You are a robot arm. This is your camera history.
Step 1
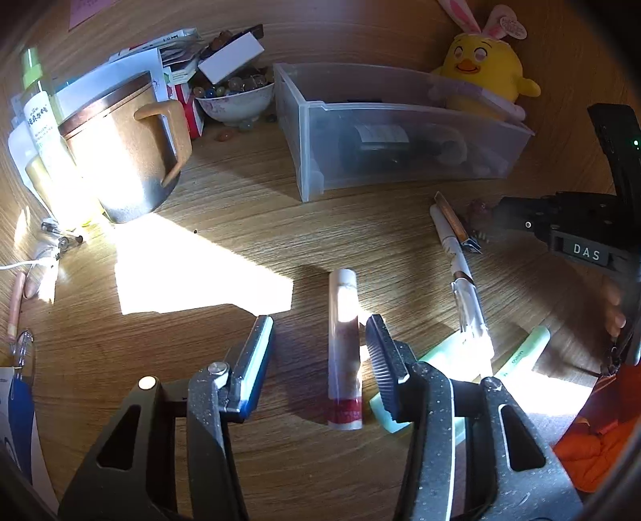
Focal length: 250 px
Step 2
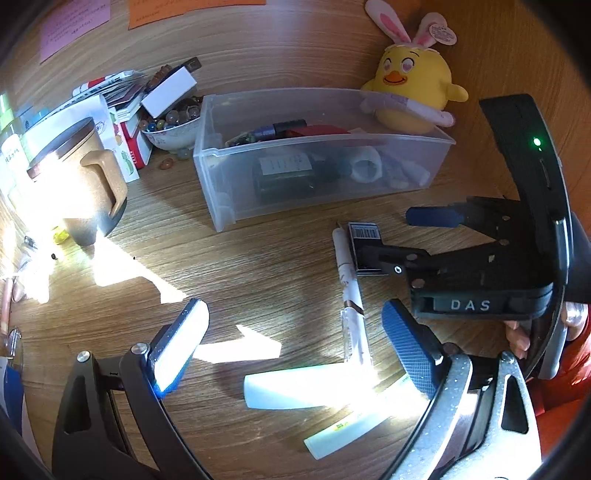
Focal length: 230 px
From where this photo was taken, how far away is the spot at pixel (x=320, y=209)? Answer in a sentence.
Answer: The spot at pixel (x=320, y=209) appears at a camera distance of 0.211 m.
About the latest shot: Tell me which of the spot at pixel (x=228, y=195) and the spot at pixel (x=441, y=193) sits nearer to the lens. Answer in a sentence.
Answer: Between the spot at pixel (x=228, y=195) and the spot at pixel (x=441, y=193), the one that comes first in depth is the spot at pixel (x=228, y=195).
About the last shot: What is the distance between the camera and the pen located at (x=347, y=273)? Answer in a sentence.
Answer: The range from the camera to the pen located at (x=347, y=273) is 0.151 m.
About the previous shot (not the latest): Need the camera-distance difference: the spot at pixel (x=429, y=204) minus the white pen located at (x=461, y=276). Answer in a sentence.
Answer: The additional distance from the camera to the spot at pixel (x=429, y=204), beyond the white pen located at (x=461, y=276), is 0.061 m.
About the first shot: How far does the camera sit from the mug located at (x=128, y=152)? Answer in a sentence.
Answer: The depth of the mug located at (x=128, y=152) is 0.125 m.
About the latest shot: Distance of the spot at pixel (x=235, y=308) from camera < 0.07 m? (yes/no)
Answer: No
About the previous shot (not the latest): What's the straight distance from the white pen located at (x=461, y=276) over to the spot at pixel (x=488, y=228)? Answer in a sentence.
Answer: The white pen located at (x=461, y=276) and the spot at pixel (x=488, y=228) sit about 0.073 m from each other.
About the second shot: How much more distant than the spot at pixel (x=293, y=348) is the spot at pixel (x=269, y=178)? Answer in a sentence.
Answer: The distance from the camera to the spot at pixel (x=269, y=178) exceeds that to the spot at pixel (x=293, y=348) by 0.037 m.
